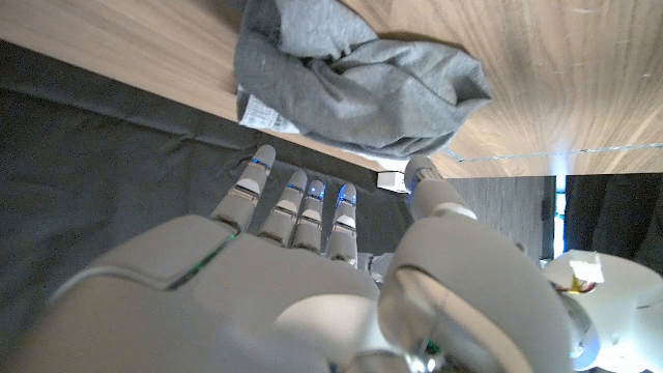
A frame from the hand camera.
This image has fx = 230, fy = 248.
Q1. which of pixel (328, 208) and pixel (353, 22) does the camera see from farther away
A1. pixel (328, 208)

Q2. Pixel (190, 319) closer than pixel (167, 216)?
A2. yes

Q3. I need to know: is pixel (342, 117) nearer the camera than pixel (580, 98) is?
A3. yes

